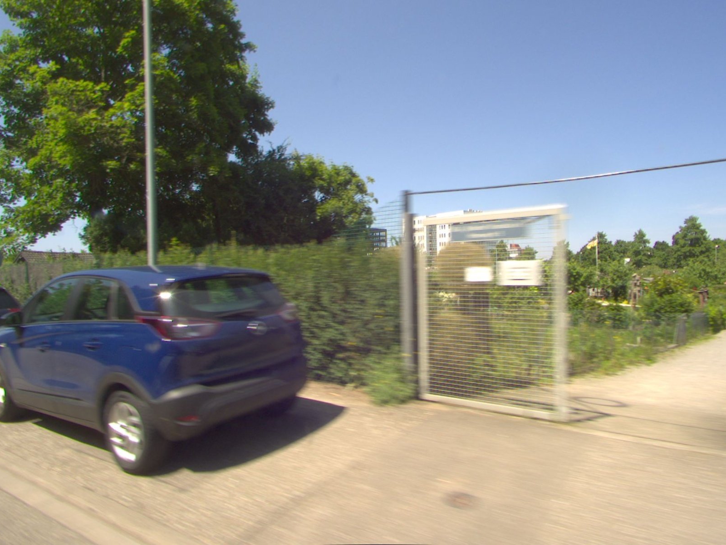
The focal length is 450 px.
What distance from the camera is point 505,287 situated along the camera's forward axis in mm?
30483

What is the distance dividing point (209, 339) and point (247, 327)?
1.16ft

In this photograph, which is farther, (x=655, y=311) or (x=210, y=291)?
(x=655, y=311)

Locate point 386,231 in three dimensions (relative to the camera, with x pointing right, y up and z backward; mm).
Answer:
(278, 456, -5234)

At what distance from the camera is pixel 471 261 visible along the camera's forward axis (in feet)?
20.1

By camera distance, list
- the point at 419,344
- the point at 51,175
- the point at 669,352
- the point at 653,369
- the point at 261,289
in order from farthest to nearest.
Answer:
the point at 51,175 → the point at 669,352 → the point at 653,369 → the point at 419,344 → the point at 261,289

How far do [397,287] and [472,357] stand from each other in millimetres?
1716

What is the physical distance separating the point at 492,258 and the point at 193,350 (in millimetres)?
4389

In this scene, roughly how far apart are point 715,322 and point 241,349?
2554 centimetres

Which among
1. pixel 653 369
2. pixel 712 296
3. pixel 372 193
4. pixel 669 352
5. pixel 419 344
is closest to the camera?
pixel 419 344

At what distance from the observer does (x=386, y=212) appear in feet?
17.1

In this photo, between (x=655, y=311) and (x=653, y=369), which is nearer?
(x=653, y=369)

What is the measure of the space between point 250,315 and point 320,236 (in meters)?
17.5

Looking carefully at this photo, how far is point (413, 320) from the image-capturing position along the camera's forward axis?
5184 mm

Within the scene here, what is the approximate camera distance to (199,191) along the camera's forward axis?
717 inches

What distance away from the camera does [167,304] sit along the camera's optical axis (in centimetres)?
343

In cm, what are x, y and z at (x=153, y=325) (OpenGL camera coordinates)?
(-155, -38, -334)

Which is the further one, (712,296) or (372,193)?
(712,296)

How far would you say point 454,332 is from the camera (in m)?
6.24

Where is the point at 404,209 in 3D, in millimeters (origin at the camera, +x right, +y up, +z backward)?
(488, 696, -5130)

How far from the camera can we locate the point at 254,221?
60.5 feet

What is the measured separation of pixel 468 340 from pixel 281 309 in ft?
10.8

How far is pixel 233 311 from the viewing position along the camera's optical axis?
3845 millimetres
